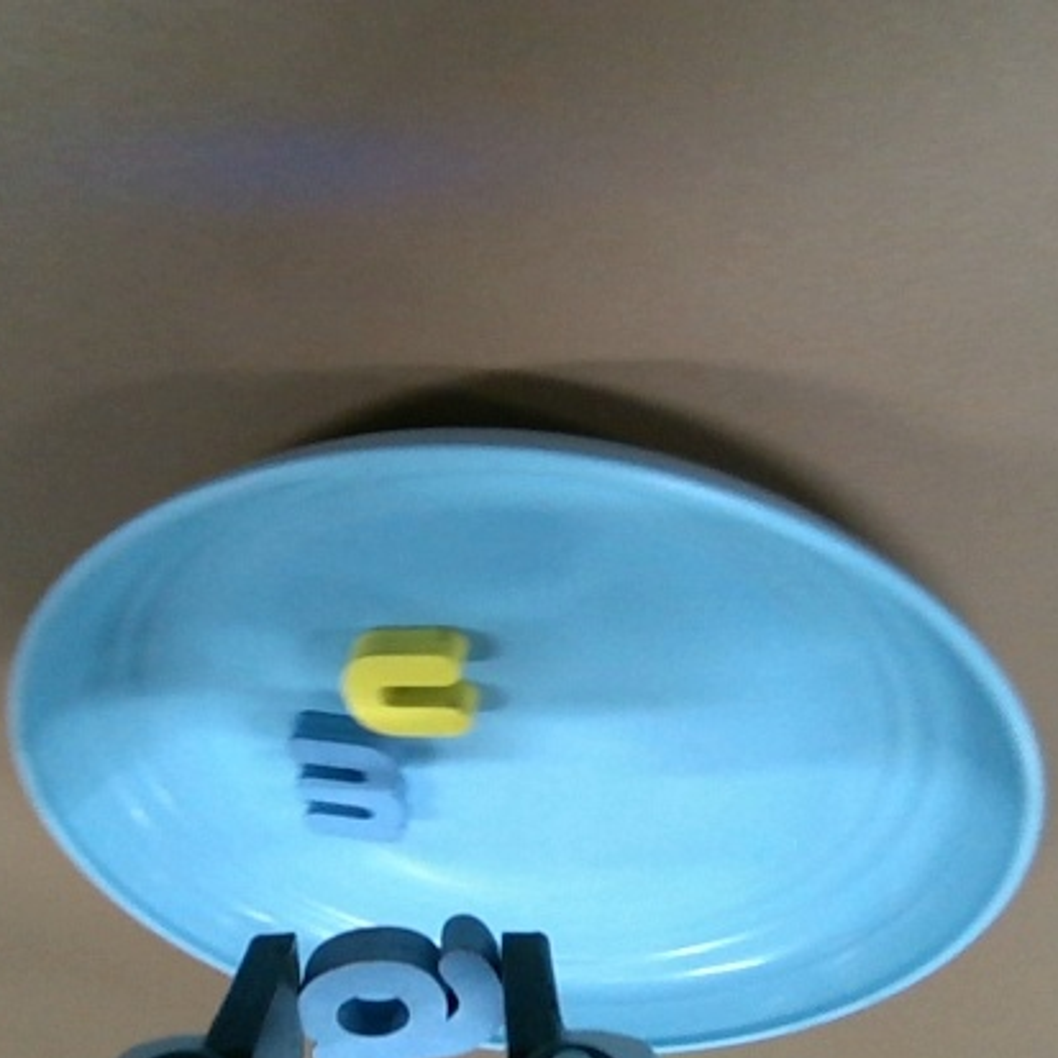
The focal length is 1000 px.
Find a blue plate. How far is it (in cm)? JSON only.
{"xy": [744, 744], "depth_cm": 19.6}
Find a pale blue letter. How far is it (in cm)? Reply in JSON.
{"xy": [398, 997], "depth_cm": 15.1}
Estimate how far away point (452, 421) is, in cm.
15.8
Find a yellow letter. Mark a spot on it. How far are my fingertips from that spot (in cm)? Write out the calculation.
Where the fingertips would meet: at (399, 979), depth ≈ 16.4 cm
Yellow letter: at (411, 685), depth ≈ 19.1 cm
Forward = object depth − fingertip depth = 19.1 − 16.4 = 2.7 cm
Right of the fingertips ≈ 0.1 cm
Down from the fingertips ≈ -4.7 cm
Straight-line distance = √(forward² + right² + down²) = √(2.7² + 0.1² + (-4.7)²) = 5.4 cm
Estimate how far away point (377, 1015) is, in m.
0.158
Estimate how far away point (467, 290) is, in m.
0.142
